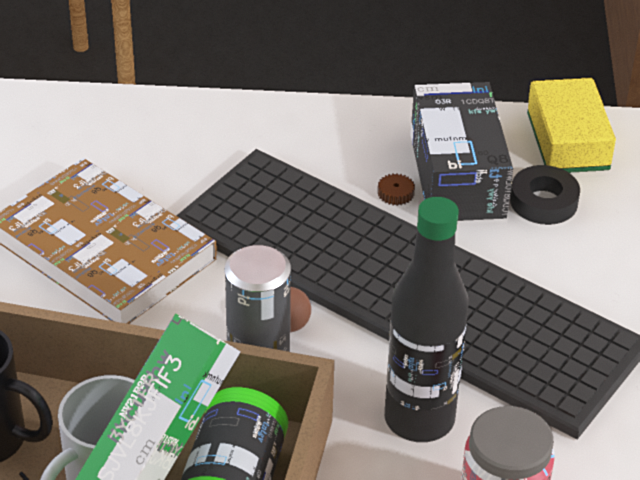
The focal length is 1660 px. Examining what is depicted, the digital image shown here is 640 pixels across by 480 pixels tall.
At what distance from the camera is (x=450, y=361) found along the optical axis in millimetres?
1312

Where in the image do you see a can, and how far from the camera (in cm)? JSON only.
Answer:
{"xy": [258, 297], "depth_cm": 131.7}

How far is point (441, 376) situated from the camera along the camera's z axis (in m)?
1.318

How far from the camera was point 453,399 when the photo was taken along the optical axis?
1353 mm

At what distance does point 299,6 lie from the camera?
3.253 m

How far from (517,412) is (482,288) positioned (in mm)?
234

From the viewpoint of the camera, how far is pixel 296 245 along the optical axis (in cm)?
151.7

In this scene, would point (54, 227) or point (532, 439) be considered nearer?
point (532, 439)

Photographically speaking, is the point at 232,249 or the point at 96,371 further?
the point at 232,249

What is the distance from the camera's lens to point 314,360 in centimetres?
133.4

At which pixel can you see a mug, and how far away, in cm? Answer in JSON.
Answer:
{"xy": [13, 406], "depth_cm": 132.0}

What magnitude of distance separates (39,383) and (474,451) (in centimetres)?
39.2

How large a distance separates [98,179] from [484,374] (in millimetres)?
421

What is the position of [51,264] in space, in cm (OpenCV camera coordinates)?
(-24.1, 2.2, 149.0)

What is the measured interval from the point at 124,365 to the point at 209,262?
176 millimetres

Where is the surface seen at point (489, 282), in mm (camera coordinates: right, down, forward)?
(152, 38, 1490)

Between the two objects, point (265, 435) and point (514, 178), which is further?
point (514, 178)

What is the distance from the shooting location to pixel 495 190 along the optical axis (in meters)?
1.548

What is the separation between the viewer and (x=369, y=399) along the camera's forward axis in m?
1.404
